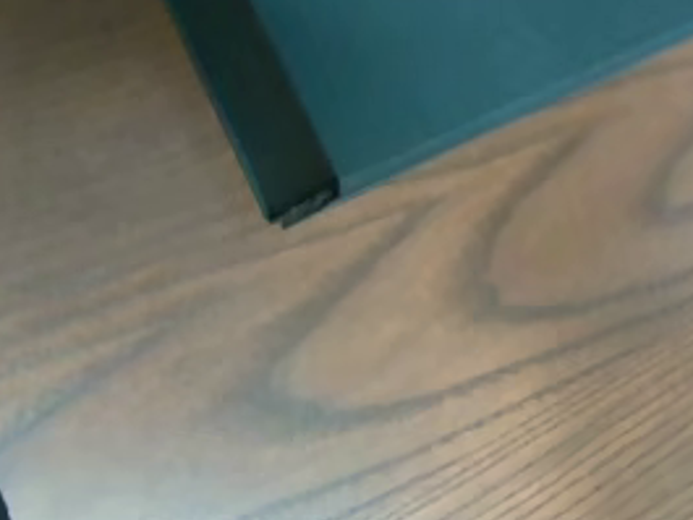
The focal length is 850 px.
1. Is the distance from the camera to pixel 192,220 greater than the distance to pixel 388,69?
Yes
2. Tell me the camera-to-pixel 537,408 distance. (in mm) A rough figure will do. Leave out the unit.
343
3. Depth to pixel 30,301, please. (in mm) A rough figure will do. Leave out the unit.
290
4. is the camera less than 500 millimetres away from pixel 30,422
Yes
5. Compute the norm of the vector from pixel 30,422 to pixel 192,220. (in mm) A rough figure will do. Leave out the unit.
86
